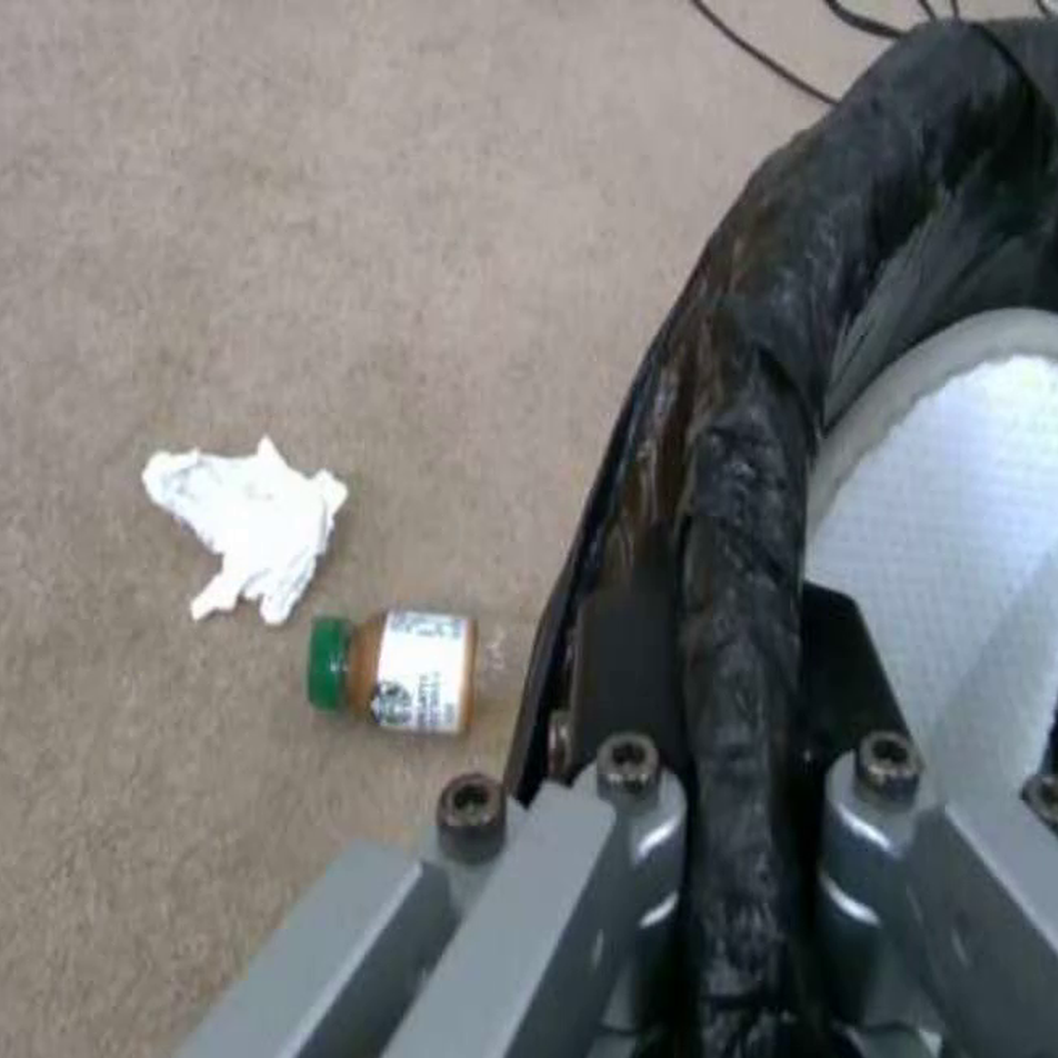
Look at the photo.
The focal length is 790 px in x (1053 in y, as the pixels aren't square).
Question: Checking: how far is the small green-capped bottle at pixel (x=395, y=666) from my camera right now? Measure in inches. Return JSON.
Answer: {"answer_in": 17.3}

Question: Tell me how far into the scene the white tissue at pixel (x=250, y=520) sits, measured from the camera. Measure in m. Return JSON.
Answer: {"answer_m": 0.488}

